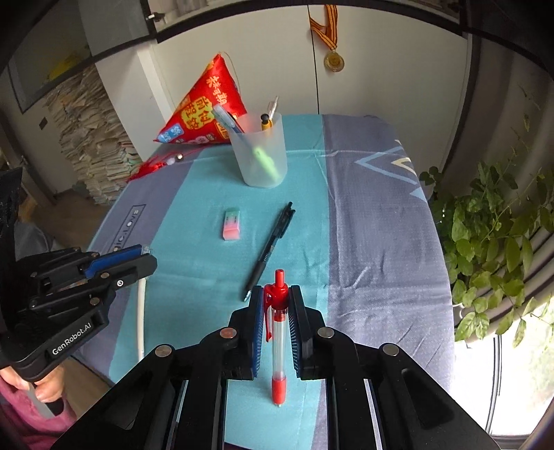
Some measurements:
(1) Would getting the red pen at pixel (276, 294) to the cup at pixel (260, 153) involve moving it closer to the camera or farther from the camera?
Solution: Farther
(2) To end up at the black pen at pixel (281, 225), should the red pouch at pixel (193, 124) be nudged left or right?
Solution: Right
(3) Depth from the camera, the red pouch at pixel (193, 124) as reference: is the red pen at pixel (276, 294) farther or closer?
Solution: Closer
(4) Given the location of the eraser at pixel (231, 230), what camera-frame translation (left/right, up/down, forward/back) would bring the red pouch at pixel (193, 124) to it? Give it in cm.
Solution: Right 10.2 centimeters, then down 20.6 centimeters, then back 8.4 centimeters
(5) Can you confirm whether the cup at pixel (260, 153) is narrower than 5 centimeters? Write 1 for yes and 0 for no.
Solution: 0
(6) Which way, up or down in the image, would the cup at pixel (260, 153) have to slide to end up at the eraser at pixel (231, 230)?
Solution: Down
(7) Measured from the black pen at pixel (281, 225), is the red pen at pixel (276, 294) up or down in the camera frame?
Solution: Down
